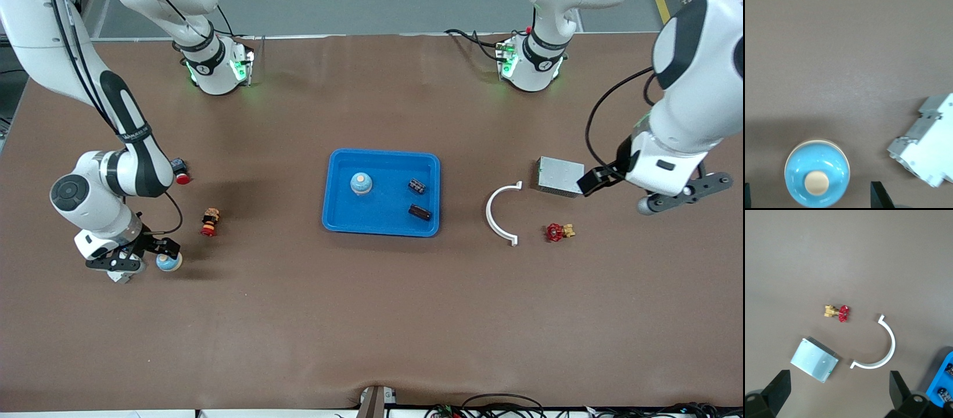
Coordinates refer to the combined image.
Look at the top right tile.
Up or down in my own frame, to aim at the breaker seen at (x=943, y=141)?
Up.

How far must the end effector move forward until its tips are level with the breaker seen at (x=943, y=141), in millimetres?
14 millimetres.

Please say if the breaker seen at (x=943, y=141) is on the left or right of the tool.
Right.

